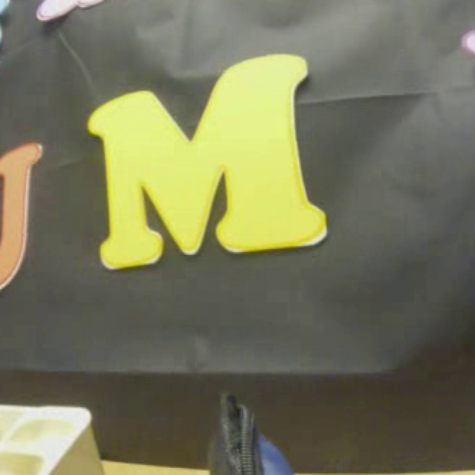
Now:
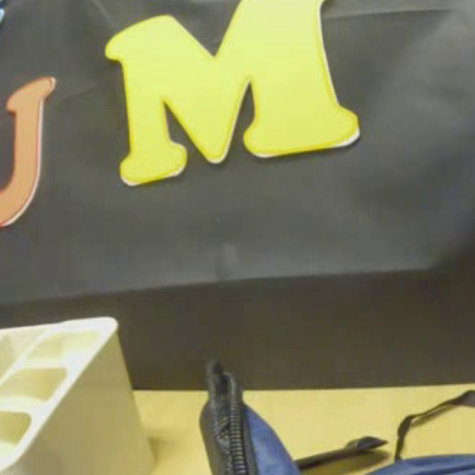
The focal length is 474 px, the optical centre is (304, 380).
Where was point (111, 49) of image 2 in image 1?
[93, 123]
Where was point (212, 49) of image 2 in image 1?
[188, 133]
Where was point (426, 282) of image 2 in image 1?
[386, 380]
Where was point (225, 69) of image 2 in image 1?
[200, 156]
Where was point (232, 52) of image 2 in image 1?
[207, 138]
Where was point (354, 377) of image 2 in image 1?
[316, 469]
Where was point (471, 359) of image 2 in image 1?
[430, 452]
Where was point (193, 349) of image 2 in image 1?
[164, 434]
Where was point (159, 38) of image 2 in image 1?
[138, 115]
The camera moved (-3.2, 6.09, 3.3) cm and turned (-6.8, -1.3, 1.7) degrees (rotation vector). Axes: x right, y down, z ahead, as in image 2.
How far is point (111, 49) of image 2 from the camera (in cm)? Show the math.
Same point in image 1: (93, 123)
Lens distortion: too large to triangulate
Depth by eye ≈ 51.6 cm
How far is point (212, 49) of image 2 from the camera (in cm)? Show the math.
Same point in image 1: (188, 133)
Lens distortion: too large to triangulate
Depth by eye ≈ 48.4 cm
